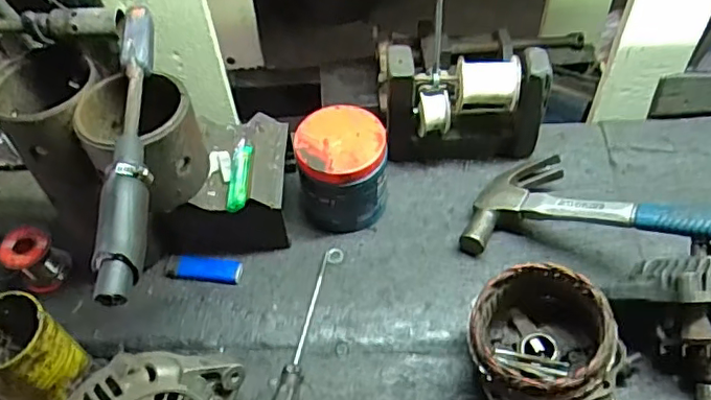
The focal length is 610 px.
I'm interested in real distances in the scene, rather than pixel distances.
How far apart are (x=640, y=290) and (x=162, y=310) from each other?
0.456m

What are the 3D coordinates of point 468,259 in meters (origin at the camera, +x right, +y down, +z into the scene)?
(0.120, 0.064, 0.652)

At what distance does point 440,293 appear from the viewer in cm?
62.3

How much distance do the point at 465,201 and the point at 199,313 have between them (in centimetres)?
31.7

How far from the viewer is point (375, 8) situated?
244.5cm

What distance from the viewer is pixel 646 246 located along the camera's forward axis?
0.646 m

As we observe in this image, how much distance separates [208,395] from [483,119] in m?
0.422

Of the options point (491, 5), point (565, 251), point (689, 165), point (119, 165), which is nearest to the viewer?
point (119, 165)

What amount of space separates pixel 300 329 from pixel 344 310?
1.88 inches

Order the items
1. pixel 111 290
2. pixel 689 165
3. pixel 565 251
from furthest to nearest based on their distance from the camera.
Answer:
pixel 689 165 → pixel 565 251 → pixel 111 290

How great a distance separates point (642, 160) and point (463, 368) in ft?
1.144

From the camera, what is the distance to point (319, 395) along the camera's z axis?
22.15 inches

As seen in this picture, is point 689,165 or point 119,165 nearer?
point 119,165

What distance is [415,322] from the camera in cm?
60.4

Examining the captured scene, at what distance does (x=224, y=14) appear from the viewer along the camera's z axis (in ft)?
3.675

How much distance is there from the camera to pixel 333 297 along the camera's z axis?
622 mm

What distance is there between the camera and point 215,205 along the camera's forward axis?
61.1cm

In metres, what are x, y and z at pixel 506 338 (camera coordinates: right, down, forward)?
(0.137, 0.126, 0.553)

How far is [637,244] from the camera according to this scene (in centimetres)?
65.2

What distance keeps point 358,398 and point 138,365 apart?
20.3cm

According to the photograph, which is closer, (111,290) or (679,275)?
(111,290)

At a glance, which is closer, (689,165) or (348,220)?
(348,220)

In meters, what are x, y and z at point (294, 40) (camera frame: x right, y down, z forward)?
(-0.244, -0.631, 2.449)
